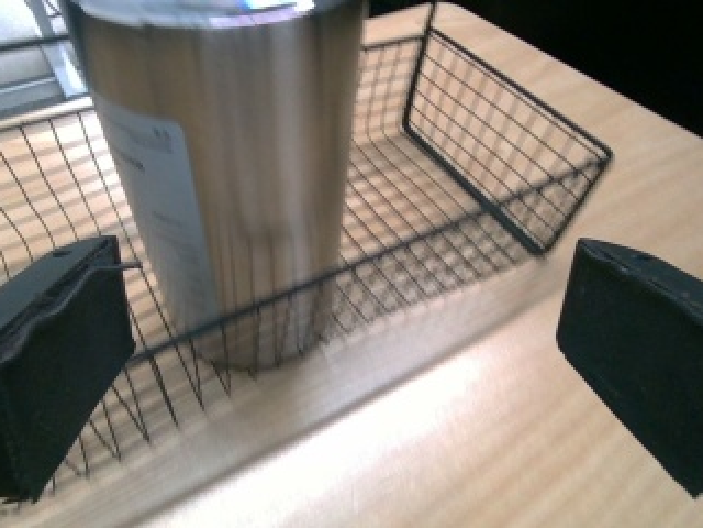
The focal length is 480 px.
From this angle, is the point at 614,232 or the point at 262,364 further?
the point at 614,232

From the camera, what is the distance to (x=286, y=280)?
0.184 metres

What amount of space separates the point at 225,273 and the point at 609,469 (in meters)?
0.186

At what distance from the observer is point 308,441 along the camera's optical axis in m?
0.209

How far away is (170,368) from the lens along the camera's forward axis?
8.75 inches

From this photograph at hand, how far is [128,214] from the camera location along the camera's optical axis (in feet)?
0.923

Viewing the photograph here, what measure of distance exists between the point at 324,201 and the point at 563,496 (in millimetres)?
160

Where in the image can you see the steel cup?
(227, 166)

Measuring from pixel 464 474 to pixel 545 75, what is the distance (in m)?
0.359

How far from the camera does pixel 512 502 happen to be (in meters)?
0.202

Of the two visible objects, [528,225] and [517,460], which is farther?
[528,225]

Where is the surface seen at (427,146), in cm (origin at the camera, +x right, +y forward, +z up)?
(5.3, 34.7, 8.4)

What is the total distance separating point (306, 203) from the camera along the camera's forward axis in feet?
0.533

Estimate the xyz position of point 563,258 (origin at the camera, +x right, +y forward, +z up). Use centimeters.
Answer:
(12.5, 29.3, 0.3)

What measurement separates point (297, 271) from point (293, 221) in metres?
0.027

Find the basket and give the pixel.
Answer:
[508,141]

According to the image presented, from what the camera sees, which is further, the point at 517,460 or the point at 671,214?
the point at 671,214

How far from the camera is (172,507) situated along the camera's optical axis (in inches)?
7.32

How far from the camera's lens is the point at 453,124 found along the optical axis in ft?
1.202
